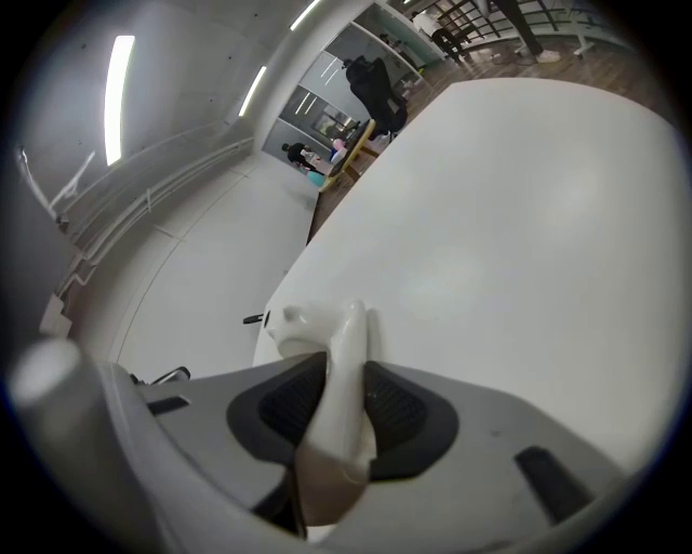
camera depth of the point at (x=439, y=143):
0.5 feet
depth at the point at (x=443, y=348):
0.3 feet
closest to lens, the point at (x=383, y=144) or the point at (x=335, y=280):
The point at (x=335, y=280)
